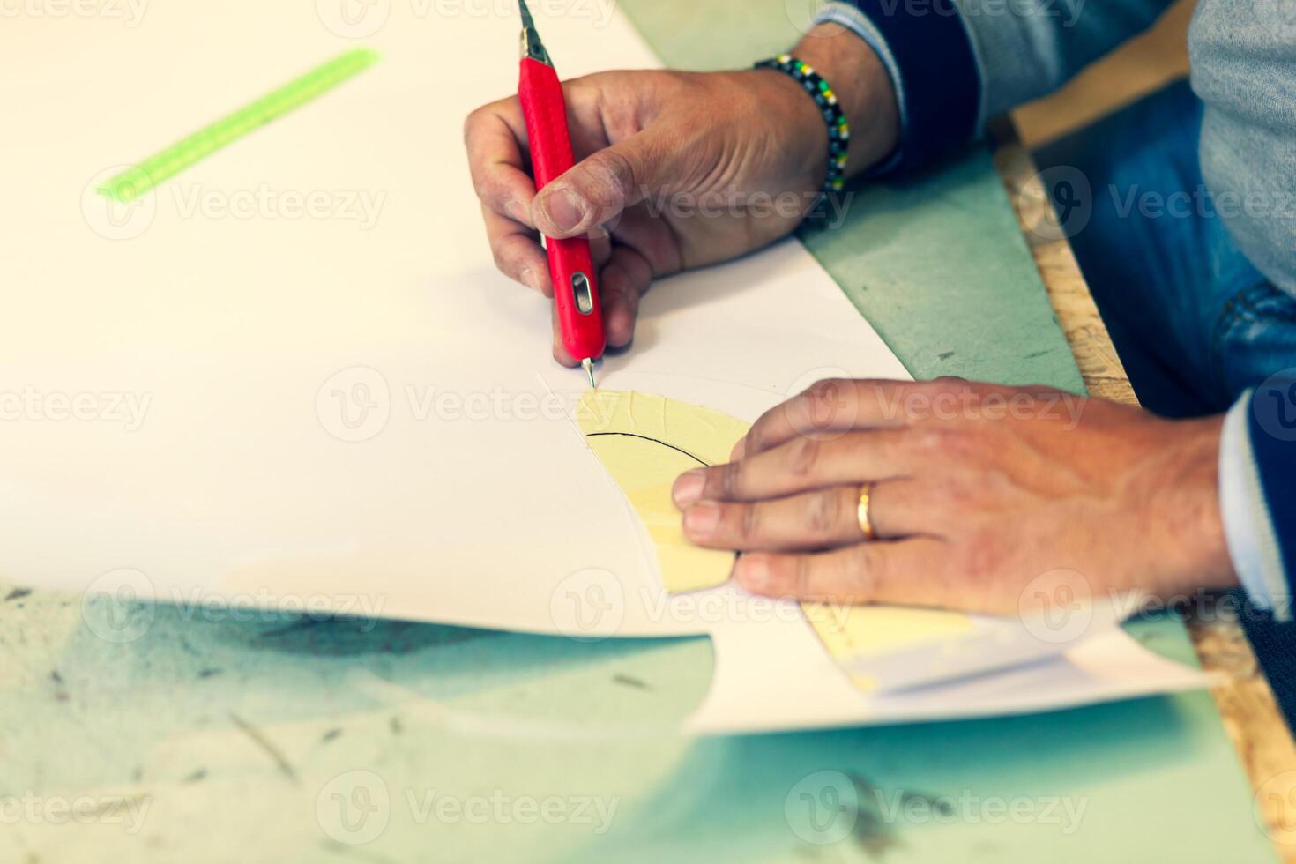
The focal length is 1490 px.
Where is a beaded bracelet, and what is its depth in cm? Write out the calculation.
Pixel: (829, 115)
Edge pixels: (791, 55), (845, 184)
Apparent size = sqrt((845 - 791)**2 + (184 - 55)**2) = 140 px
Actual size ~ 5.2 cm
Depth = focal length * actual size / apparent size = 1490 * 5.2 / 140 = 55.3 cm
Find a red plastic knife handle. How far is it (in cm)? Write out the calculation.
Pixel: (572, 249)
Edge pixels: (530, 57), (590, 358)
Apparent size = sqrt((590 - 530)**2 + (358 - 57)**2) = 307 px
Actual size ~ 10.1 cm
Depth = focal length * actual size / apparent size = 1490 * 10.1 / 307 = 49.0 cm
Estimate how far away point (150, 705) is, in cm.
40.9
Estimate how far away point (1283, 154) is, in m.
0.480
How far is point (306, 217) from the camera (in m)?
0.551
